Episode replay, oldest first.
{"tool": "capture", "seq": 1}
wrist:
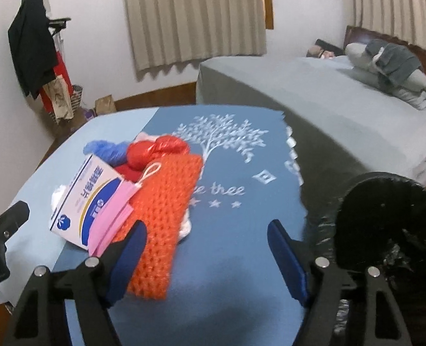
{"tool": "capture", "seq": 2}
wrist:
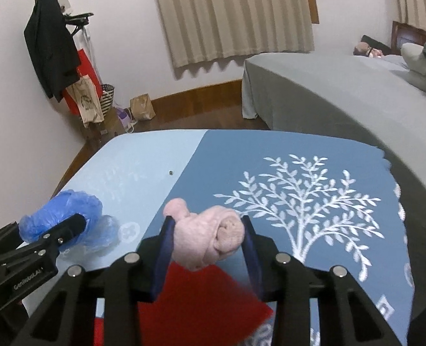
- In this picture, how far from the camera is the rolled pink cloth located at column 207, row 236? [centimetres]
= 11
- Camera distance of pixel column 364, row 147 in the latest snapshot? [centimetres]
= 26
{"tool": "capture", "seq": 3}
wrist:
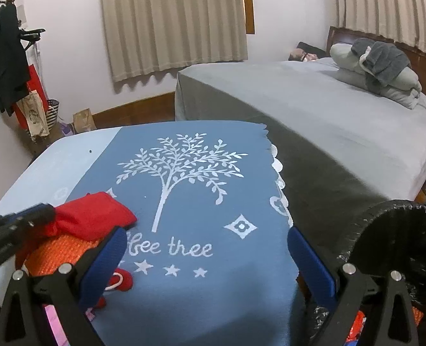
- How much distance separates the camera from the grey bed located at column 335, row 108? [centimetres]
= 59
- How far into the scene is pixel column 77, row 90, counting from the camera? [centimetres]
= 156
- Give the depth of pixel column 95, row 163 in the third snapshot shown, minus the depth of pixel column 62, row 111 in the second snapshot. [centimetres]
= -82
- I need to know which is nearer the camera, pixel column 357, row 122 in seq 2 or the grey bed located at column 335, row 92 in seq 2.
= pixel column 357, row 122 in seq 2
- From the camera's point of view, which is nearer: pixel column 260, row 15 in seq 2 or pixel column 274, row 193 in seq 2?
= pixel column 274, row 193 in seq 2
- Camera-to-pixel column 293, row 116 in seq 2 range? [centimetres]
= 88
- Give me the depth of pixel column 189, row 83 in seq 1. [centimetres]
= 205
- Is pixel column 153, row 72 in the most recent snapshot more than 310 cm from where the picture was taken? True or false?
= false
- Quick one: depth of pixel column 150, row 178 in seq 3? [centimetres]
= 28
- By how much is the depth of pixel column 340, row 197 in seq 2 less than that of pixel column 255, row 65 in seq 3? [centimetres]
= 116
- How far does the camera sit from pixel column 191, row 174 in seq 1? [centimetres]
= 18
